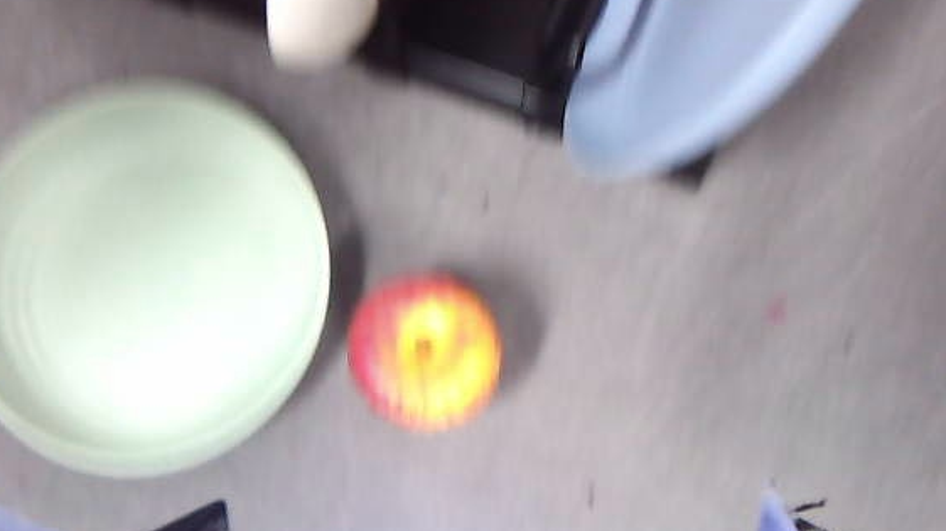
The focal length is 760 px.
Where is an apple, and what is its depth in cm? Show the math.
Pixel: (425, 353)
Edges: (392, 286), (461, 423)
Span in the image = sqrt((461 - 392)^2 + (423 - 286)^2) = 153 px
Real span: about 6.9 cm
Depth = focal length * real span / span in the image = 760 * 6.9 / 153 = 34.3 cm
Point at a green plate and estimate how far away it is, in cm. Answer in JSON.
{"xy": [140, 273], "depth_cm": 40.9}
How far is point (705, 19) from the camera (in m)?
0.325
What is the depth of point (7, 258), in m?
0.403
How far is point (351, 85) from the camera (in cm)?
41.2
